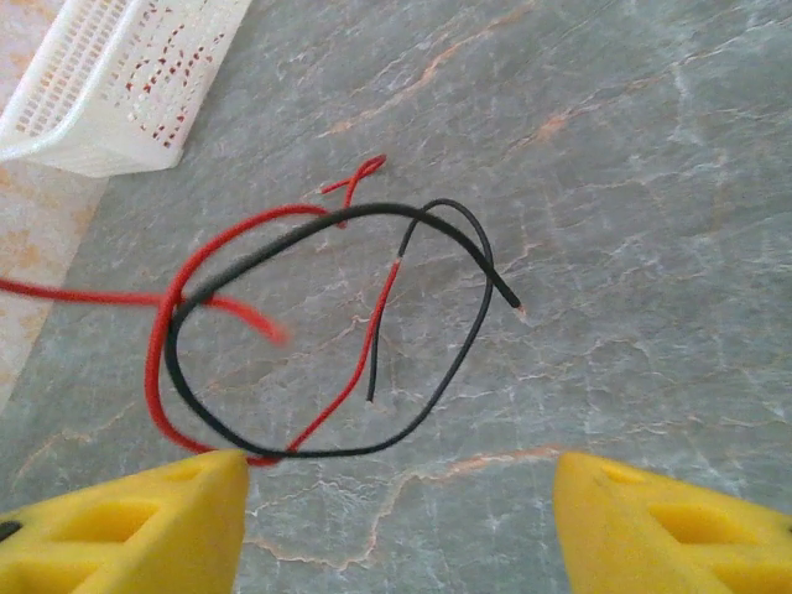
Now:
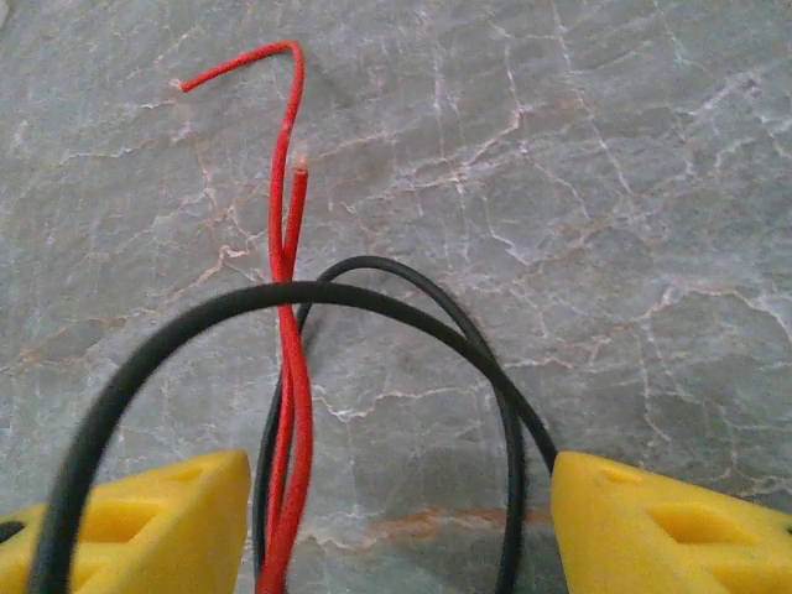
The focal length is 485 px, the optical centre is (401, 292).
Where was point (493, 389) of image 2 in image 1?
[515, 390]
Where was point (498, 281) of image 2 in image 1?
[516, 335]
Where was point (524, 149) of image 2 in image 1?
[530, 267]
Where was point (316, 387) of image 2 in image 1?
[416, 395]
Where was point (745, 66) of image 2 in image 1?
[634, 232]
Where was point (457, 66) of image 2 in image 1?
[494, 219]
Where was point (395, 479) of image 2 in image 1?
[463, 440]
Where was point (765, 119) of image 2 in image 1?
[642, 259]
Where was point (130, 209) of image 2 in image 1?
[287, 291]
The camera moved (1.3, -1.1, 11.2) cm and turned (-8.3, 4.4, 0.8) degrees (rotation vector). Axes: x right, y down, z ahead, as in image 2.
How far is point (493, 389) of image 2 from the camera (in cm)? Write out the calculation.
In image 1: (515, 390)
Lens distortion: small
With the camera's turn undone = (515, 390) rotated by (8.3, -4.4, -0.8) degrees = (475, 316)
Parallax in y = 316 - 389 = -73 px
Pixels from centre = 316 - 292 = 24 px
Depth = (focal length * move down - pixels from centre * move ahead) / parallax = (485 * (-1.1) - 24 * 11.2) / (-73) = (-533.5 - 268.8) / (-73) = -802.3 / (-73) = 11.0 cm
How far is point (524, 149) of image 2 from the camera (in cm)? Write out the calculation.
In image 1: (530, 267)
Lens distortion: small
With the camera's turn undone = (530, 267) rotated by (8.3, -4.4, -0.8) degrees = (492, 195)
Parallax in y = 195 - 149 = 46 px
Pixels from centre = 195 - 292 = -97 px
Depth = (focal length * move down - pixels from centre * move ahead) / parallax = (485 * (-1.1) - (-97) * 11.2) / 46 = (-533.5 - (-1086.4)) / 46 = 552.9 / 46 = 12.0 cm
